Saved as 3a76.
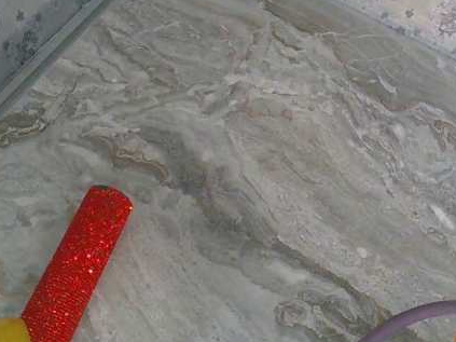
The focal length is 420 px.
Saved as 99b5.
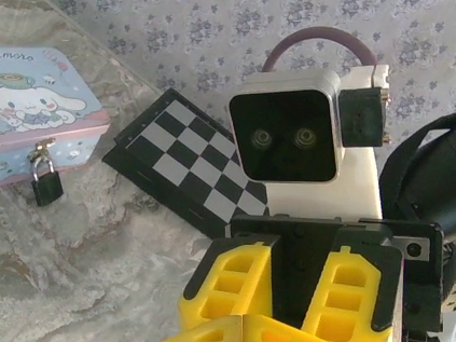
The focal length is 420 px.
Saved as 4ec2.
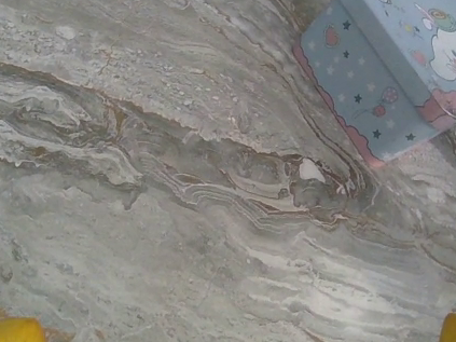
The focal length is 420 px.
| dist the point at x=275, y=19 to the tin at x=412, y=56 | 0.127 m |
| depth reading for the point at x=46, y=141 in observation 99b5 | 0.434 m |
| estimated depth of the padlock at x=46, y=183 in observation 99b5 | 0.454 m |
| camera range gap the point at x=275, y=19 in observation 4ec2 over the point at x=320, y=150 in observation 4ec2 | 0.054 m |
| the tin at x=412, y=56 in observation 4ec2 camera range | 0.285 m |
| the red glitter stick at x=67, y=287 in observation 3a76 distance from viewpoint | 0.294 m |
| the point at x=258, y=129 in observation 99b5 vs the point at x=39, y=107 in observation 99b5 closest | the point at x=258, y=129 in observation 99b5 |
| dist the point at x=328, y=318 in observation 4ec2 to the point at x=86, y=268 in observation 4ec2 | 0.139 m |
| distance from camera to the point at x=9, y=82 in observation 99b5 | 0.442 m |
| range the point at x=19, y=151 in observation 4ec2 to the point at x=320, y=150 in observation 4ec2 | 0.199 m |
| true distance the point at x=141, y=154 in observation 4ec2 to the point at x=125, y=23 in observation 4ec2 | 0.099 m |
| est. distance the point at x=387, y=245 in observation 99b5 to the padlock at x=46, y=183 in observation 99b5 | 0.392 m |
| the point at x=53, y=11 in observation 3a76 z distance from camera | 0.485 m |
